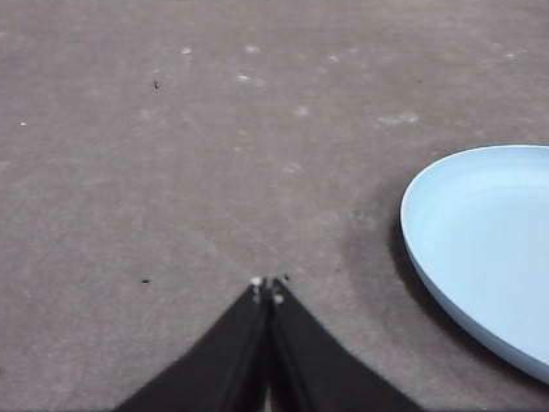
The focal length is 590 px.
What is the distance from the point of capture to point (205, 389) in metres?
0.09

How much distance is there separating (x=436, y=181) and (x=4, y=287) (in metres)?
0.24

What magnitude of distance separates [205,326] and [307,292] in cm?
5.5

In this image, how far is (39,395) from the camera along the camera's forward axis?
0.803 feet

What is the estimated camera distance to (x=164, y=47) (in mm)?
572

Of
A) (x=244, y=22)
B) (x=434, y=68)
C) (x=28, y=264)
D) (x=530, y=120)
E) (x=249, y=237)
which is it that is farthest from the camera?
(x=244, y=22)

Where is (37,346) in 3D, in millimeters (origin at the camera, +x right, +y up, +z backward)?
(-105, -62, -265)

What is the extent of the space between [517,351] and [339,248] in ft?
0.37

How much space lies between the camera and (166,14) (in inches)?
25.65

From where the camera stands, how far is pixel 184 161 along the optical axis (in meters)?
0.40

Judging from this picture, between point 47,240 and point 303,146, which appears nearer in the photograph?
point 47,240

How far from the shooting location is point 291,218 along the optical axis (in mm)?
353

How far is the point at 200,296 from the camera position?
0.29m

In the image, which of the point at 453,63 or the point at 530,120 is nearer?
the point at 530,120

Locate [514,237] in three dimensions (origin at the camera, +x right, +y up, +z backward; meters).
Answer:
(0.136, -0.018, -0.341)

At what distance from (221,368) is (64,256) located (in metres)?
0.24

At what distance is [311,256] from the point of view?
32.6cm

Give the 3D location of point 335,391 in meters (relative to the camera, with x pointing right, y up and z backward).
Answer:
(0.009, -0.026, -0.085)

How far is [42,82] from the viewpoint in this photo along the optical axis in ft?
1.61

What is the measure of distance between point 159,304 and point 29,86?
284 mm

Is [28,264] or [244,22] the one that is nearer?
[28,264]

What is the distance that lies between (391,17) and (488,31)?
0.11m

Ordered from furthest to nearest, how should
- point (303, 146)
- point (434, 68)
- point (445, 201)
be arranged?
point (434, 68)
point (303, 146)
point (445, 201)
